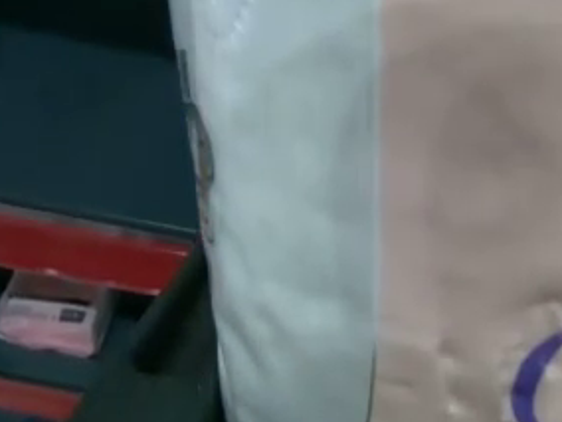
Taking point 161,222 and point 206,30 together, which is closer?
point 206,30

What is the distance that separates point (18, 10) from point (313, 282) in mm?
522

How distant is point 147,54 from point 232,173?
451 mm

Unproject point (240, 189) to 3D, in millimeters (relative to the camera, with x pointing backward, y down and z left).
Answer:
(-65, -2, 4)

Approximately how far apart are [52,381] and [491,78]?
0.826 meters

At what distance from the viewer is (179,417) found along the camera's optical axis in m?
0.081

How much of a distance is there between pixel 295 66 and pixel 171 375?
4.8 cm

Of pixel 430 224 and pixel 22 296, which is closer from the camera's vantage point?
pixel 430 224

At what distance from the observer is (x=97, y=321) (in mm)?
806

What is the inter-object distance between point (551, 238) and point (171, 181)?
0.388 metres

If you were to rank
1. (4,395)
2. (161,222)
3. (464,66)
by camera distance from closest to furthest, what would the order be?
1. (464,66)
2. (161,222)
3. (4,395)

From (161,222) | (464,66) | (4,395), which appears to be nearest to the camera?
(464,66)

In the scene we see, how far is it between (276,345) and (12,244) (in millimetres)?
398

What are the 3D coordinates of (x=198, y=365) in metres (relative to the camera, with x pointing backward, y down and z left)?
(-0.088, 0.020, 0.010)

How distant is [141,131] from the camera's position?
45.5 centimetres

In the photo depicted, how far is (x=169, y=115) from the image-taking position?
1.515 ft

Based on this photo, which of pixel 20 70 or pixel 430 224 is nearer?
pixel 430 224

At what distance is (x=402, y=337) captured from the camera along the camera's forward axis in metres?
0.062

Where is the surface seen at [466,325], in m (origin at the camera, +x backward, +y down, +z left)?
(-0.059, 0.011, -0.017)

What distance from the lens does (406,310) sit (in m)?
0.060

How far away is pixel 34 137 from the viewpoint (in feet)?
1.500

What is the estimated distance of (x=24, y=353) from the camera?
0.824 meters

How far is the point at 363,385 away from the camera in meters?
0.066
